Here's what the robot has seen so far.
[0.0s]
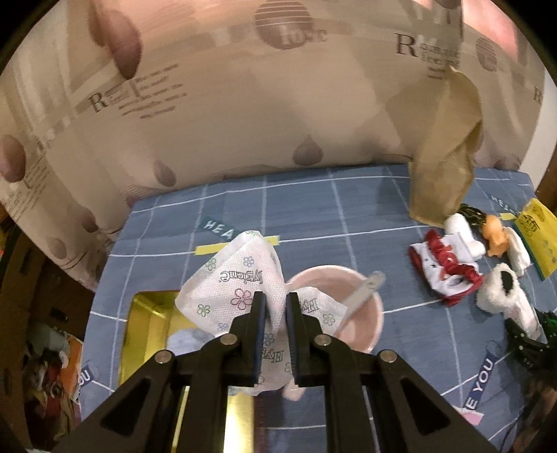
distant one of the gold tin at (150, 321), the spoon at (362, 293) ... gold tin
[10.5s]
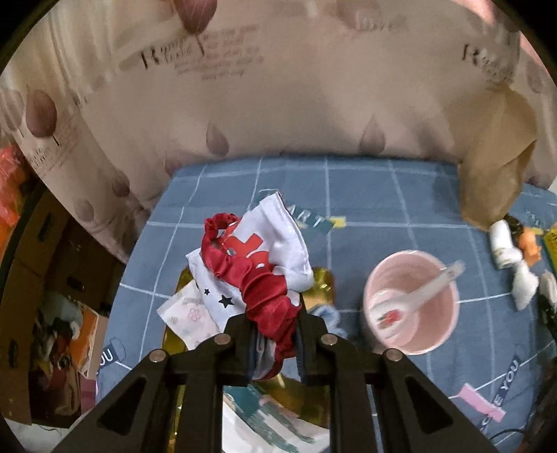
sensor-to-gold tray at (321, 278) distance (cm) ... 20.4
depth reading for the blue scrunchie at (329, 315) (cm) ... 16.4
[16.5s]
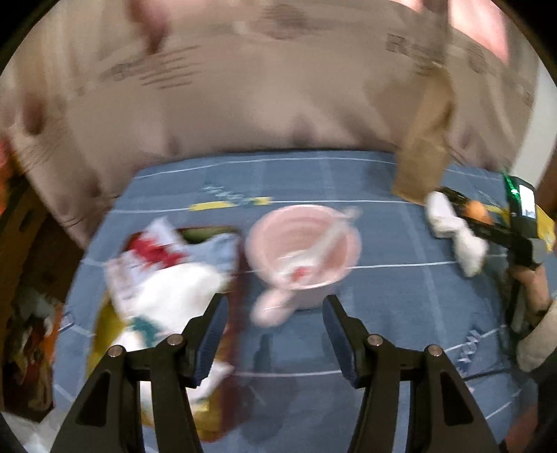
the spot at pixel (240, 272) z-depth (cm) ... 26.5
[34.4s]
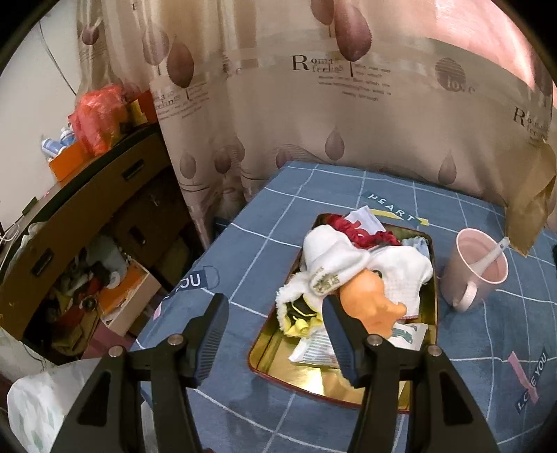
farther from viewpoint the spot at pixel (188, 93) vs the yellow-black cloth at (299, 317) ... spot at pixel (188, 93)
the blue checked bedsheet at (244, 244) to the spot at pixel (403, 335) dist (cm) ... 26.6
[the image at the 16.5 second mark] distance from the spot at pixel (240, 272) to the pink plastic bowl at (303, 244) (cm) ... 8.7
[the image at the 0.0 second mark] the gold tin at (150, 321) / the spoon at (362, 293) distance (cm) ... 28.4
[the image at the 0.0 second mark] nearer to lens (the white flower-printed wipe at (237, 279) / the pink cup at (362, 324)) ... white flower-printed wipe
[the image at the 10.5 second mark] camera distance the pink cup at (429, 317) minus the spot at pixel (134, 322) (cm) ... -8.7
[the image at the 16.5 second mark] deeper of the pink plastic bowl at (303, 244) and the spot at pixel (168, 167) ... spot at pixel (168, 167)
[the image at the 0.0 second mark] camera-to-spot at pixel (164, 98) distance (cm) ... 25.0
